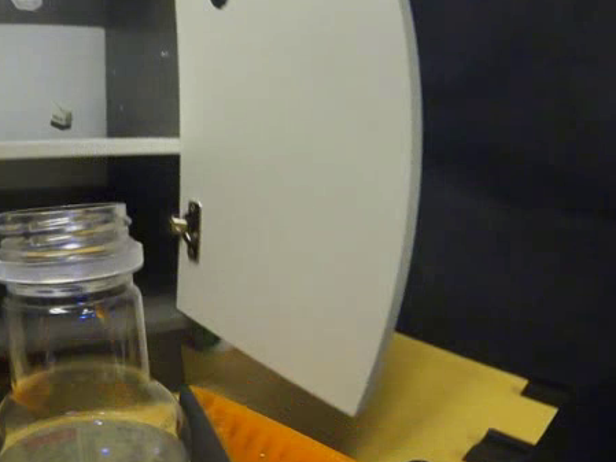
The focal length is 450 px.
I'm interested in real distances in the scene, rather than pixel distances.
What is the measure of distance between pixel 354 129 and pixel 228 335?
0.769ft

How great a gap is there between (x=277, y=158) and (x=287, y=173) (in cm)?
1.6

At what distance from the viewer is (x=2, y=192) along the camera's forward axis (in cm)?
48.2

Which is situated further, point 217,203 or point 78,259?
point 217,203

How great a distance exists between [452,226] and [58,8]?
3.074 ft

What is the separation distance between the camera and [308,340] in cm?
32.0

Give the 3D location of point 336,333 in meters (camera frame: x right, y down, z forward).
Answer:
(0.024, 0.078, 0.300)

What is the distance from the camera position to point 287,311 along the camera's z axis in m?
0.334

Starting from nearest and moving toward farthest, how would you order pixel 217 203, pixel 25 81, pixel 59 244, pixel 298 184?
pixel 59 244
pixel 298 184
pixel 217 203
pixel 25 81

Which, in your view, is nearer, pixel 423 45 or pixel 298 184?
pixel 298 184

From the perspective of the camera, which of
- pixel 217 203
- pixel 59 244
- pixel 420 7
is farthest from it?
pixel 420 7

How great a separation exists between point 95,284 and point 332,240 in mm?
212

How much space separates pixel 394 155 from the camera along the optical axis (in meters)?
0.256

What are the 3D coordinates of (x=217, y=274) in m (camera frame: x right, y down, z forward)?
(-0.082, 0.045, 0.396)

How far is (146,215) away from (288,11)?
337 mm

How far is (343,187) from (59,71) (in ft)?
1.594

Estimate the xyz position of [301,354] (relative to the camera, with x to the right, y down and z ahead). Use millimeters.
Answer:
(1, 103, 325)

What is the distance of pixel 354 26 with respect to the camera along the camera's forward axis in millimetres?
254

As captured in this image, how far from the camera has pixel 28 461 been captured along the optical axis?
90mm

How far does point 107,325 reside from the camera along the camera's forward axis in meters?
0.101

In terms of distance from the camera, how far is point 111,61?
0.547m

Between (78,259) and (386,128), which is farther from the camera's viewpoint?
(386,128)

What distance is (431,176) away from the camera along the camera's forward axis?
97.6 centimetres
